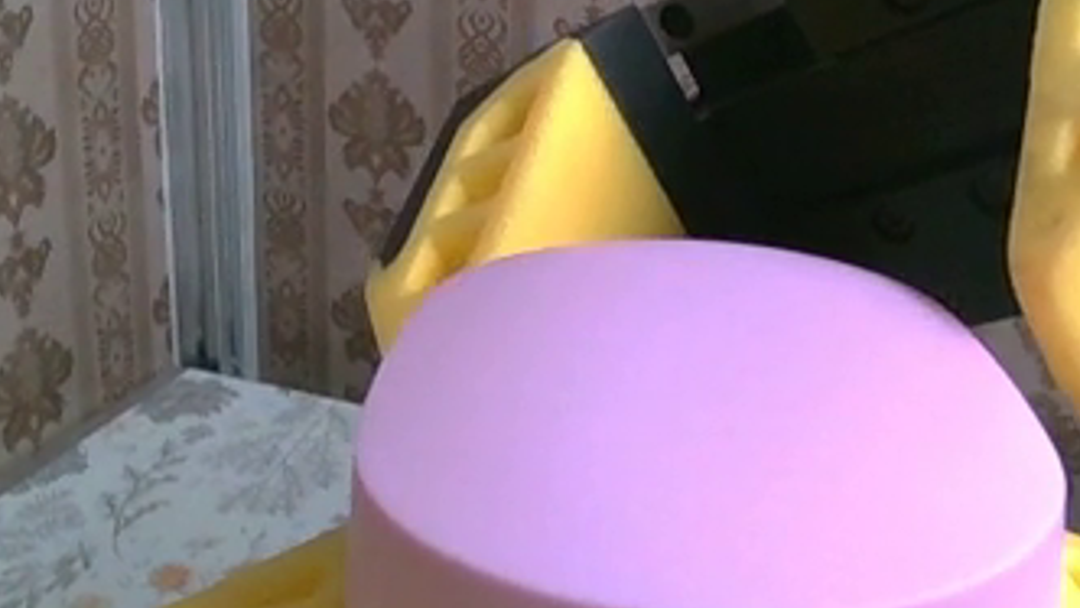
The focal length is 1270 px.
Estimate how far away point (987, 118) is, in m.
0.168
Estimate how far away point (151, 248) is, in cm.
81.5
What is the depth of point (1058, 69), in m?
0.102
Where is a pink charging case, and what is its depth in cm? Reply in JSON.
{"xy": [704, 538], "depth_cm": 5.7}
